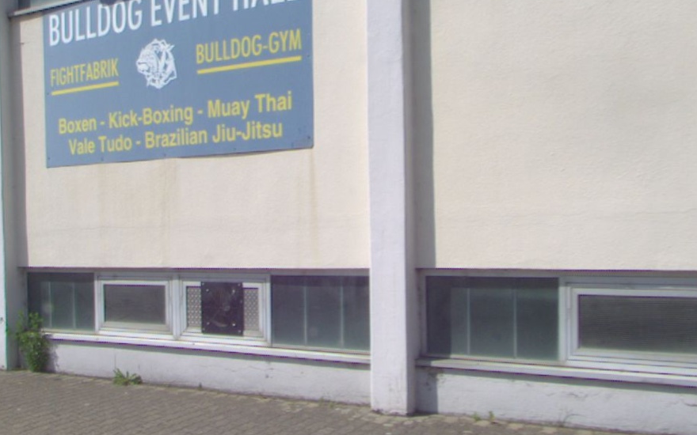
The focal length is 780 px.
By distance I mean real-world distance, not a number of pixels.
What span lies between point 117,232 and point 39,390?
5.00 ft

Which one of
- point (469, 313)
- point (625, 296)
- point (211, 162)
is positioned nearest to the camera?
point (625, 296)

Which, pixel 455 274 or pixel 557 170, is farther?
pixel 455 274

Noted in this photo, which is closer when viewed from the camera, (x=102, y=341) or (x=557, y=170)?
(x=557, y=170)

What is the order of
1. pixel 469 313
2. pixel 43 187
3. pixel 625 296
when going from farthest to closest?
pixel 43 187 → pixel 469 313 → pixel 625 296

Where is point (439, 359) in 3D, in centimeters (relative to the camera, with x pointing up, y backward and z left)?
(-99, -565, -66)

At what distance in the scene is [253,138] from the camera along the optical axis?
632 centimetres

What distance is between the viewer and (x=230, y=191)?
6475 millimetres

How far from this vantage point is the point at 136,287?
7042 millimetres

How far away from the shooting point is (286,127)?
6187 millimetres

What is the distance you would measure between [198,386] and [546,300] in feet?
9.96

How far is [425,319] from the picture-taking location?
5745 mm

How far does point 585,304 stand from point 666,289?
50 cm

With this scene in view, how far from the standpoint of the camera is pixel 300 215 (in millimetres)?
6185

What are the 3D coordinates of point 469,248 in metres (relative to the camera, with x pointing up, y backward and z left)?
(-0.22, -5.56, -0.84)

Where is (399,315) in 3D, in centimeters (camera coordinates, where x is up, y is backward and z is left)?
(-68, -561, -36)

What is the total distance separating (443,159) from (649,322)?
1712 mm

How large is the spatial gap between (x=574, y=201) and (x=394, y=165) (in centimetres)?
124

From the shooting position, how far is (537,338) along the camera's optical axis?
535 cm

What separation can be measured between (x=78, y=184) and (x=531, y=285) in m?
4.31

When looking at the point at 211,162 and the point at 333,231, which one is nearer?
the point at 333,231

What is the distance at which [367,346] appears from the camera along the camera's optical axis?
5917 millimetres

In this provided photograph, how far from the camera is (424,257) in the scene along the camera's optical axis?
570 centimetres
